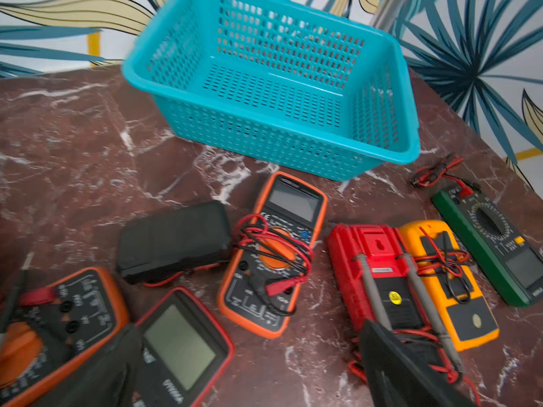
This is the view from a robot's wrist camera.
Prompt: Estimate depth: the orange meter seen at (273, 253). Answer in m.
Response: 0.246m

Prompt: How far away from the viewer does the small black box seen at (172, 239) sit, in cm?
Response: 23.0cm

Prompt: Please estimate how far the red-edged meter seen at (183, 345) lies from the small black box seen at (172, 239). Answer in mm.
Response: 94mm

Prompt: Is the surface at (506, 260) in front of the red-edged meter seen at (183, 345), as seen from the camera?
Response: no

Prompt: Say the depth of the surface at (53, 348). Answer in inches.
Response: 6.8in

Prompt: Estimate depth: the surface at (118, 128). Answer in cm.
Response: 32.1cm

